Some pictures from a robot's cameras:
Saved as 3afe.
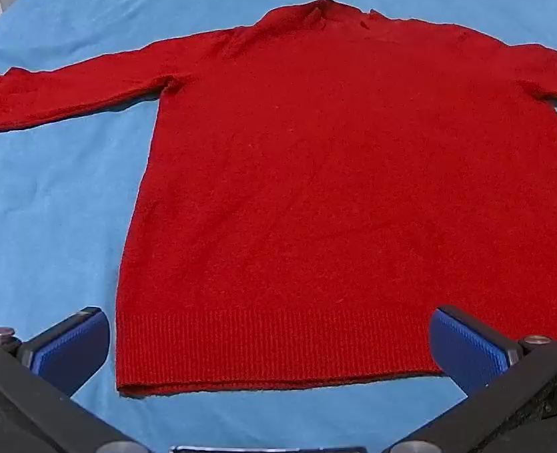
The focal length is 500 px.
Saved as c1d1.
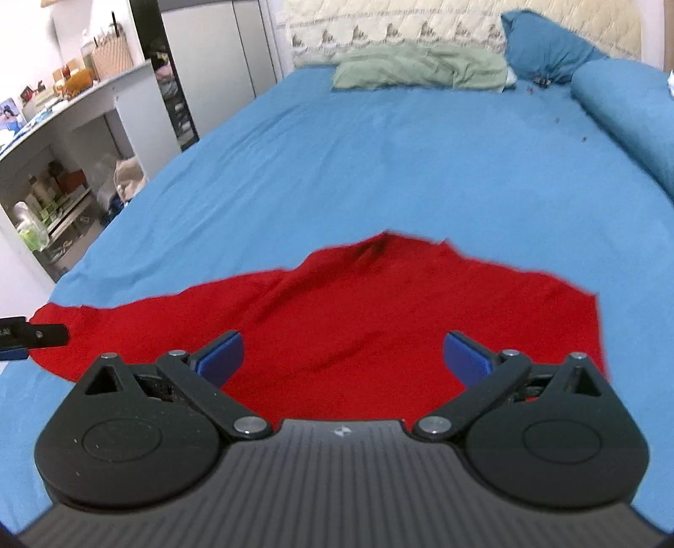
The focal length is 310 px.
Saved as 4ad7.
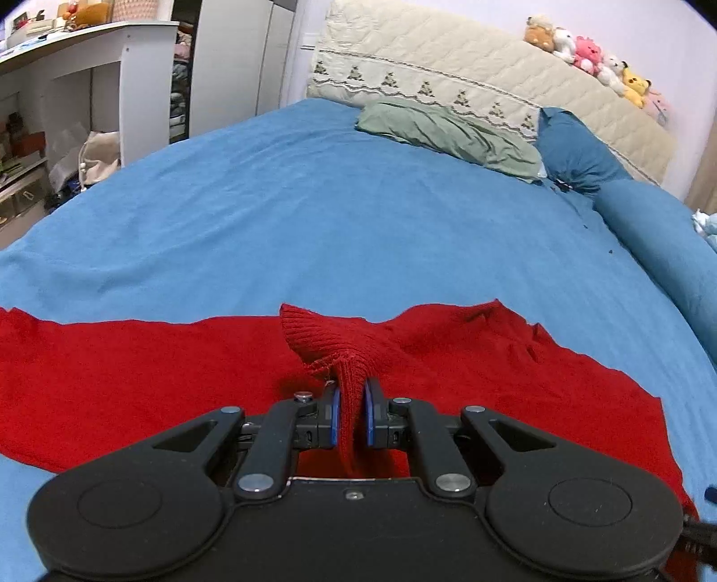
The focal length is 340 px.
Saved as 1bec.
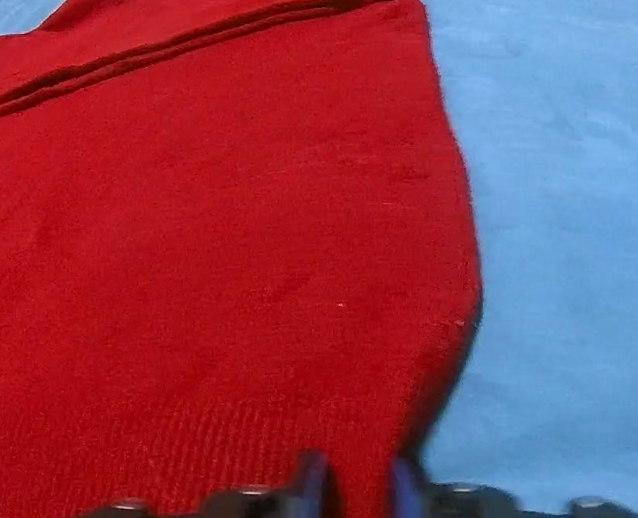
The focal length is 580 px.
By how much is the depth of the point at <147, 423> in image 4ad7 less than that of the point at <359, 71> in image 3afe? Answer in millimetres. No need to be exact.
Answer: 377
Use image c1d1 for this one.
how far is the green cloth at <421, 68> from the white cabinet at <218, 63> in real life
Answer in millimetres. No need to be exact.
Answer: 795
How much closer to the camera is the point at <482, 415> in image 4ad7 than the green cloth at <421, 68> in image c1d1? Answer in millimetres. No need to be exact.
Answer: 775
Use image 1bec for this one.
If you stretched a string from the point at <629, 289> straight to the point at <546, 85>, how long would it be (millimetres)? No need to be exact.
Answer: 134
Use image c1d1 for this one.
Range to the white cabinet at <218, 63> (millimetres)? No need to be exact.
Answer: 1011
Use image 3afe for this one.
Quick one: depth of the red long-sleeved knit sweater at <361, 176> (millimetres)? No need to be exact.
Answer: 425
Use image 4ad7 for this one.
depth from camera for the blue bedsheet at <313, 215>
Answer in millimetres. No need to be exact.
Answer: 414
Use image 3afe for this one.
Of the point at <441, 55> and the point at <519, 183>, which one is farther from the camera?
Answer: point at <441, 55>
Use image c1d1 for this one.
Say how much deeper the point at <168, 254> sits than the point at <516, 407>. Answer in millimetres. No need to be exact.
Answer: 413
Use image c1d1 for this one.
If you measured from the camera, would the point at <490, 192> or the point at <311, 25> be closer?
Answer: point at <490, 192>
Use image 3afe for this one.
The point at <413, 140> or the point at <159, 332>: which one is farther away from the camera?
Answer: point at <413, 140>
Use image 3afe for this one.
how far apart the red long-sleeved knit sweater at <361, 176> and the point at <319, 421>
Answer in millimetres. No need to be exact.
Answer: 217
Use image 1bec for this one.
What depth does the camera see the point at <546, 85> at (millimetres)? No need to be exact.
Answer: 255
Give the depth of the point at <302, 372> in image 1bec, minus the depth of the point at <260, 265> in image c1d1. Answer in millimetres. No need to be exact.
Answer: -274
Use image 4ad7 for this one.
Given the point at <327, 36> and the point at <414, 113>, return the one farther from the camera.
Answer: point at <327, 36>
